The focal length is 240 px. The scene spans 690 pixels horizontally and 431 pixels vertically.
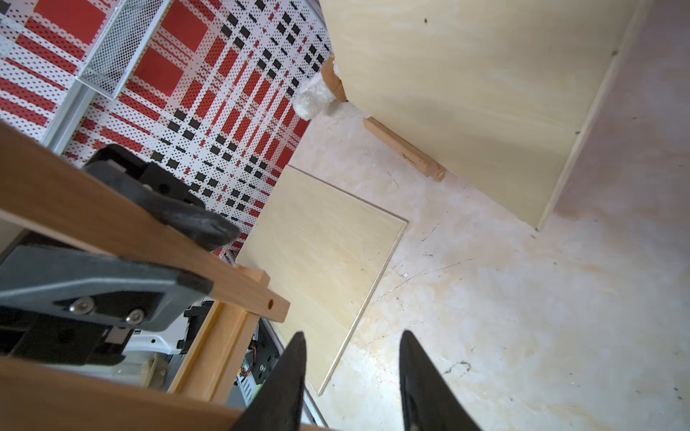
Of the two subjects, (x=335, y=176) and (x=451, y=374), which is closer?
(x=451, y=374)

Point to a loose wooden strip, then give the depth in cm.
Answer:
(405,151), 38.4 cm

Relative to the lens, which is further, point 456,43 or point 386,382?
point 386,382

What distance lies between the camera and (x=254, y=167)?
745mm

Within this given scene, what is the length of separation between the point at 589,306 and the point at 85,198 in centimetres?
37.9

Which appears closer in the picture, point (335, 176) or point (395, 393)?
point (395, 393)

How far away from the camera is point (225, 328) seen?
180mm

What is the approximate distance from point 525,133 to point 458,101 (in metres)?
0.076

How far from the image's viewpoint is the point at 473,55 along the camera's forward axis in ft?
0.701

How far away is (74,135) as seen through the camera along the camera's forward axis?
1.602 ft

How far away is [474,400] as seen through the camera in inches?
10.74

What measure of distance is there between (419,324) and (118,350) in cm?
31.4

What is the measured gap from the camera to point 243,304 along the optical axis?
0.545ft

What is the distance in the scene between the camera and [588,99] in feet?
0.512

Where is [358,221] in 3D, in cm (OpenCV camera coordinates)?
(2.1, 1.6, 46.6)

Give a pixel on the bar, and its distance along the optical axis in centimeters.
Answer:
(239, 284), 15.8 centimeters

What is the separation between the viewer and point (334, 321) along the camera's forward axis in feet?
1.379

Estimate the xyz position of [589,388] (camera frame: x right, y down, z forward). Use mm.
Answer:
(226, 154, 225)

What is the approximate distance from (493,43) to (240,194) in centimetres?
71.3
